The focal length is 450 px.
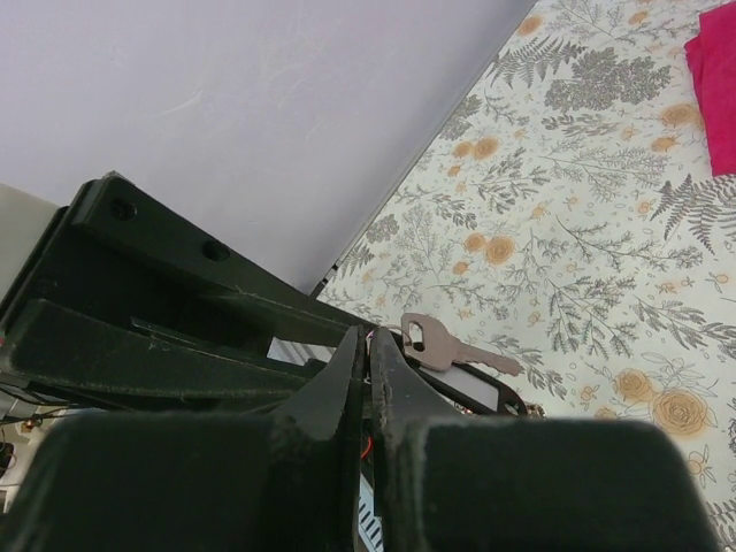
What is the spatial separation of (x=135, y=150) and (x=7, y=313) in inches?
21.35

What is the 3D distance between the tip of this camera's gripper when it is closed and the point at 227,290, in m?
0.054

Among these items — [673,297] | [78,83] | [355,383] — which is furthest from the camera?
[78,83]

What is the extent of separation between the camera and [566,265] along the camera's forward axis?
499mm

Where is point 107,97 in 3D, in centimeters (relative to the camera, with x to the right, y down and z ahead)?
(-32.9, -22.9, 55.3)

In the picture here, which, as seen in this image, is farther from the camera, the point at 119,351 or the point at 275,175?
the point at 275,175

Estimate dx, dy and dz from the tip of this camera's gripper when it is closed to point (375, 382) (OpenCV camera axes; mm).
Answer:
(1, 3, -51)

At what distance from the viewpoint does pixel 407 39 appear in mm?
719

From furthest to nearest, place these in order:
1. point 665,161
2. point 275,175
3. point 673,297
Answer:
point 275,175
point 665,161
point 673,297

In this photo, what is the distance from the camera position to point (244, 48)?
60.8 centimetres

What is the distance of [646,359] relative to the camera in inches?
16.10

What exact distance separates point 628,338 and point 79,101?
669 mm

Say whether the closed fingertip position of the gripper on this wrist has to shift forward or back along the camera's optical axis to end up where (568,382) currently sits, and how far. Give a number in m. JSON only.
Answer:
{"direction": "forward", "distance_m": 0.294}

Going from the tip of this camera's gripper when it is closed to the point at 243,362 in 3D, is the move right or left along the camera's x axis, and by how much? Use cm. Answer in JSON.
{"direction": "left", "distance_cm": 4.2}

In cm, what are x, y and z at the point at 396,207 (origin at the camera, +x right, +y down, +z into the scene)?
(3.9, -11.9, 72.9)

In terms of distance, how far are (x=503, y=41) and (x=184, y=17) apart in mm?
501

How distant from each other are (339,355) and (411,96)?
737 mm

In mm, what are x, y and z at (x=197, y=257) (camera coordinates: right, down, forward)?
(-62, -9, 158)

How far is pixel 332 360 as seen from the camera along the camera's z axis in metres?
0.113

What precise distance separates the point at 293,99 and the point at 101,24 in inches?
9.89

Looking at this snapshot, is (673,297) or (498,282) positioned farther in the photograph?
(498,282)

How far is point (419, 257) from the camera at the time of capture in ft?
2.126

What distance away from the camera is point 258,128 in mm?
662

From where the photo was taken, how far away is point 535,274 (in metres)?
0.519

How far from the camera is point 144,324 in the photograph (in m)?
0.149

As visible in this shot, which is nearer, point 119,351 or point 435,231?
point 119,351

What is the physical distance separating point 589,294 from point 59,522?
19.82 inches
